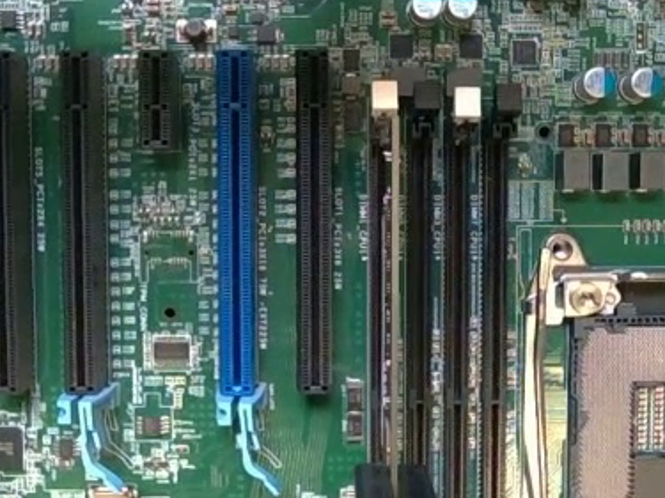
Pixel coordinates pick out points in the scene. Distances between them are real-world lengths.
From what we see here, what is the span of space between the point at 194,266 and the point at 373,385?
5.9 centimetres

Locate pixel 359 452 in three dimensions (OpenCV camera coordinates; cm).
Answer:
(0.7, 5.7, 19.5)

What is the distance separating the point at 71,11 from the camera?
0.19m

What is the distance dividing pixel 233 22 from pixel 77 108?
4.8 cm

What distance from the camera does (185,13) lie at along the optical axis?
187mm

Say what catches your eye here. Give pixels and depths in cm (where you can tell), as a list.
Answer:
- ram (394,376)
- CPU socket (658,413): 19.4 cm

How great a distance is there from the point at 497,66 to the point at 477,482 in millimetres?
115

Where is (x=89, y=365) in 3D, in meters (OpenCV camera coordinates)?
(-0.065, 0.031, 0.188)

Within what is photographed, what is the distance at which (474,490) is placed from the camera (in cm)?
19.5

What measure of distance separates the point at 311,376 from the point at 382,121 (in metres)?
0.07

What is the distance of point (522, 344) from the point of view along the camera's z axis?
19.3 centimetres

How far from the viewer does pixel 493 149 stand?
0.613 ft

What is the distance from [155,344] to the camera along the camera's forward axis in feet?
0.63

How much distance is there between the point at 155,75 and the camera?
18.1 cm

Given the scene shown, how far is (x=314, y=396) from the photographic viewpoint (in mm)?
194
